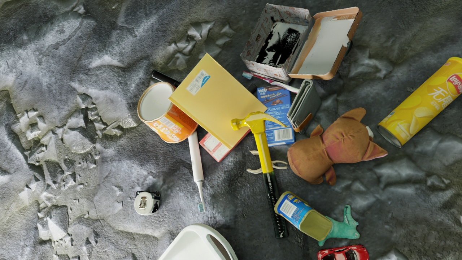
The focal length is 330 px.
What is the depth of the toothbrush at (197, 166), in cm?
88.6
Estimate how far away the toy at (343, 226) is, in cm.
73.4
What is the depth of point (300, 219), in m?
0.686
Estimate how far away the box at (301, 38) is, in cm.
80.7
